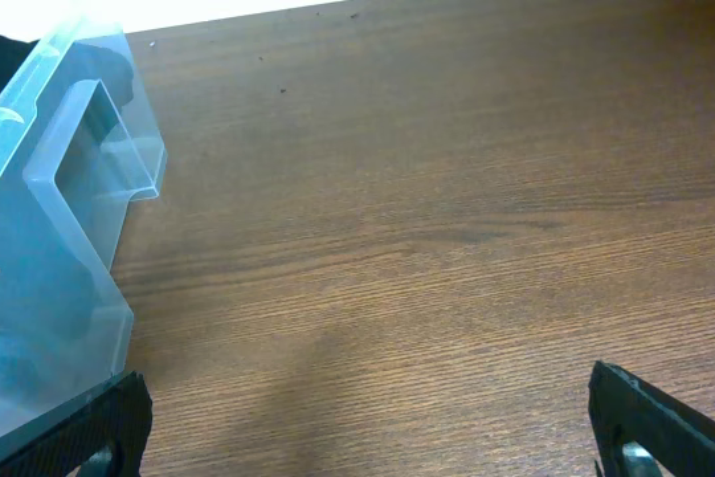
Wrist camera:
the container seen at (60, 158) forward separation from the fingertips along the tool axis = 12.0 cm.
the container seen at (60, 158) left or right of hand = Left.
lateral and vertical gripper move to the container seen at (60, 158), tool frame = 13.5 cm to the left / 2.3 cm up.
